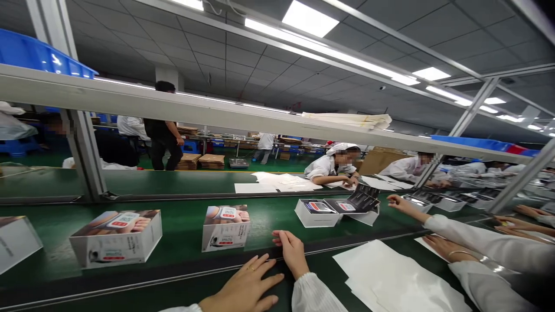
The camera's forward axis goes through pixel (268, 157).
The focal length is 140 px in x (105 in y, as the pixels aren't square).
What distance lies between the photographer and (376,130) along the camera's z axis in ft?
1.168

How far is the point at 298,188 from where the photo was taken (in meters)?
0.882

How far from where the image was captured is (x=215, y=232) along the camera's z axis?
36.6 cm

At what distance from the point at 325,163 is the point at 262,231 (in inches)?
34.94

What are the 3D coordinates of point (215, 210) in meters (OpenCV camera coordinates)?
(-0.160, 0.213, 0.411)

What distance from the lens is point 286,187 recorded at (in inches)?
34.07

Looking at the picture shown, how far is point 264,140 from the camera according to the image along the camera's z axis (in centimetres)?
351.4

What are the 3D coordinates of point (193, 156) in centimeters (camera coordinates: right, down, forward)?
(-154.7, -0.9, 279.6)

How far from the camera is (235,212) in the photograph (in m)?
0.412

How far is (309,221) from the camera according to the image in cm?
53.3

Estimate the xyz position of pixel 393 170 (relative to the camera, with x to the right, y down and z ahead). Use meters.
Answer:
(1.501, 0.227, 1.643)

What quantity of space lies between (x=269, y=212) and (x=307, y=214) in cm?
17.3

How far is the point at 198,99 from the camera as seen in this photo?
8.93 inches

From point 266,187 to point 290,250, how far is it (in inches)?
18.79

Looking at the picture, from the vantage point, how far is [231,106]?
0.804ft
